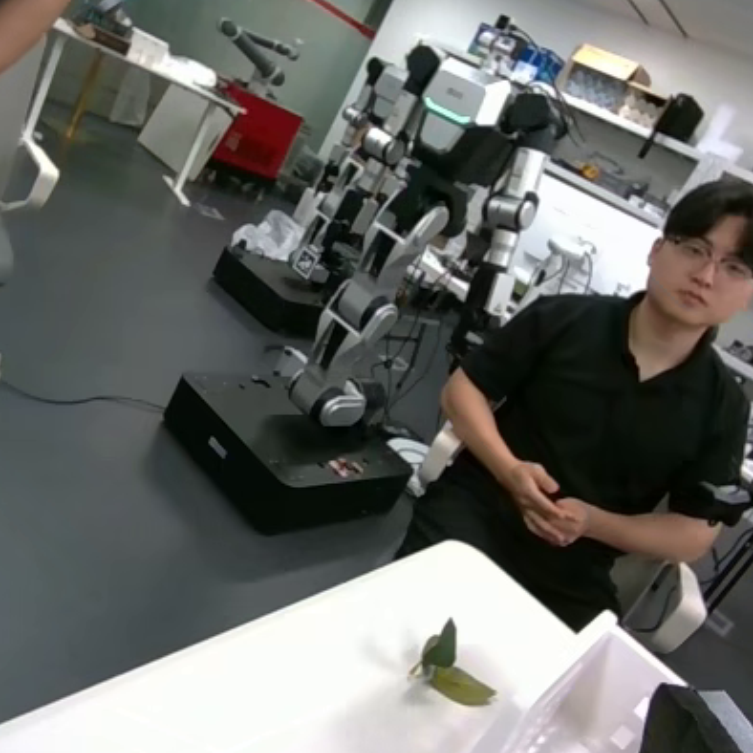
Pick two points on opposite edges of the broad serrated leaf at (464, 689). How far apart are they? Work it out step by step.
Physical size ≈ 6.1 cm
Edge pixels: (434, 671), (486, 703)
Apparent size = √((486 - 434)² + (703 - 671)²) = 61 px
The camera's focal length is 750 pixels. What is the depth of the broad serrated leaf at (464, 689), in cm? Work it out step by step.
Depth = focal length × physical size / apparent size = 750 × 6.1 / 61 = 75.0 cm
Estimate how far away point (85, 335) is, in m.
2.882
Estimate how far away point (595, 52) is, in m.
5.791
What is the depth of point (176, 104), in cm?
605.2
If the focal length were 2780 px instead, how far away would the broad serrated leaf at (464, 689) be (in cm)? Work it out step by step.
Depth = focal length × physical size / apparent size = 2780 × 6.1 / 61 = 278.0 cm
